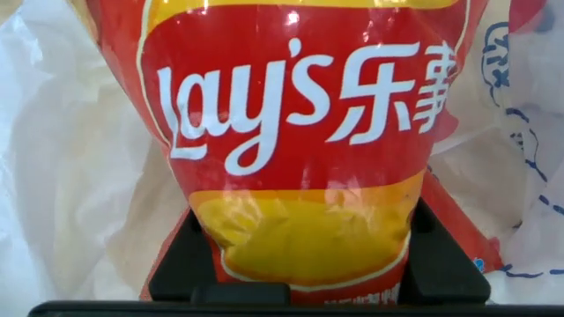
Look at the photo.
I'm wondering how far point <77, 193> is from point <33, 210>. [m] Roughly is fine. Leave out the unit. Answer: 0.03
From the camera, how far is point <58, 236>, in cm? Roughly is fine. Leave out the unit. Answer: 17
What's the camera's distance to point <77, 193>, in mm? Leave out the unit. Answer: 180
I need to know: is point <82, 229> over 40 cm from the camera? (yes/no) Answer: No
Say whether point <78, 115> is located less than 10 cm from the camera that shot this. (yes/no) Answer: No
